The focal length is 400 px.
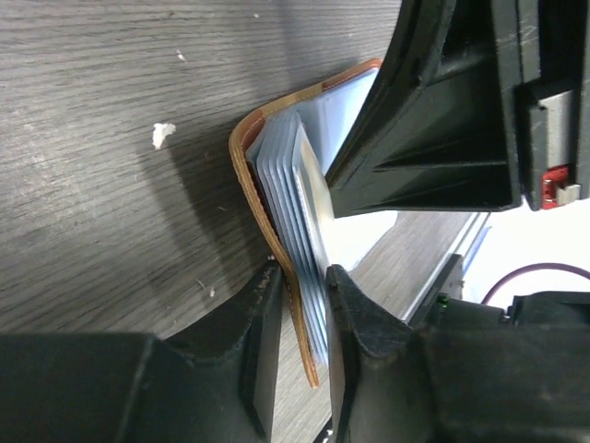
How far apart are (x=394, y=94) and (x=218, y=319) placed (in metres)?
0.093

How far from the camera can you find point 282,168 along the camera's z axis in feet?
0.427

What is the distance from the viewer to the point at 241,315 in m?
0.093

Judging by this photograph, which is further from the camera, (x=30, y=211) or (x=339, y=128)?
(x=339, y=128)

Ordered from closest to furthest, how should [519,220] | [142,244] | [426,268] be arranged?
[142,244] < [426,268] < [519,220]

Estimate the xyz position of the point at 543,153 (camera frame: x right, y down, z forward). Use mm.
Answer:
(75, -20, 117)

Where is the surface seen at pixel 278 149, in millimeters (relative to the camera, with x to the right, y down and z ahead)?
(-5, -24, 137)

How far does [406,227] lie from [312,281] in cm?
19.5

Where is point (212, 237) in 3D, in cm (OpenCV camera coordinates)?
(-3.1, 0.6, 15.3)

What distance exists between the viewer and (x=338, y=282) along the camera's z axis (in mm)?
119

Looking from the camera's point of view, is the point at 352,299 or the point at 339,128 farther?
the point at 339,128

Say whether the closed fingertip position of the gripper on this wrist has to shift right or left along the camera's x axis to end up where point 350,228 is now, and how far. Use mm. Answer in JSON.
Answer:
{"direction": "right", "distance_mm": 27}

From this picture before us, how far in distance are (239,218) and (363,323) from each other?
90 millimetres

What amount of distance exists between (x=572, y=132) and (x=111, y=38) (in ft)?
0.443

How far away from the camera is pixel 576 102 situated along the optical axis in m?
0.103

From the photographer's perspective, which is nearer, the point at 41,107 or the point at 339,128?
the point at 41,107

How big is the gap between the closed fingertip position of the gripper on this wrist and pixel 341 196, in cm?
4.0

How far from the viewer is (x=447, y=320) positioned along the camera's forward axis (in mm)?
361

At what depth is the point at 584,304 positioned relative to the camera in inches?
11.83

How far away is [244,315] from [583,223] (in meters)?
0.624

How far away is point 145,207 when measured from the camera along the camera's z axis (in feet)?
0.424

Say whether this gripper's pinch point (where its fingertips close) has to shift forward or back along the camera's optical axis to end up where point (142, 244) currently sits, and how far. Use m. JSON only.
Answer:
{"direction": "back", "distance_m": 0.020}

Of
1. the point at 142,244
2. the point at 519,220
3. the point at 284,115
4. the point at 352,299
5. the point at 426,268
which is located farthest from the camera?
the point at 519,220

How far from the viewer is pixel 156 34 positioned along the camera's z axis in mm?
126

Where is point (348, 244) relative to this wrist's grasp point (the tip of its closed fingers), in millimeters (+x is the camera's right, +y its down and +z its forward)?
(27, -6, 67)

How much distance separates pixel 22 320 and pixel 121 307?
0.027 m

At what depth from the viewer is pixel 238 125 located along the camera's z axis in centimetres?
15.0
